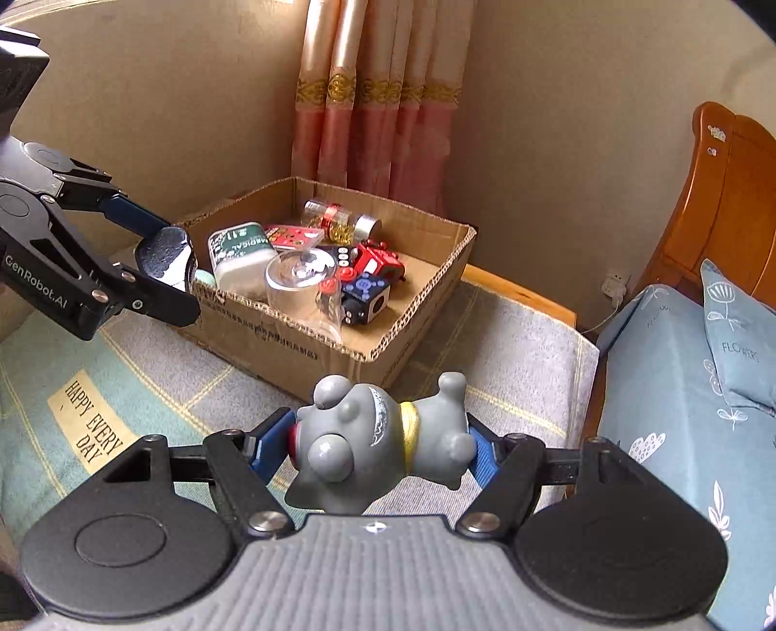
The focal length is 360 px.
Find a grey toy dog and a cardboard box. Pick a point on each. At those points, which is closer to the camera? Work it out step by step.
Grey toy dog: at (354, 445), depth ≈ 11.0 cm
Cardboard box: at (249, 334), depth ≈ 25.0 cm
Depths: 11.0 < 25.0
Closer: grey toy dog
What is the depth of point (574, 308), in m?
1.202
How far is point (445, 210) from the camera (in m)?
1.218
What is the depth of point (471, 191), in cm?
115.3
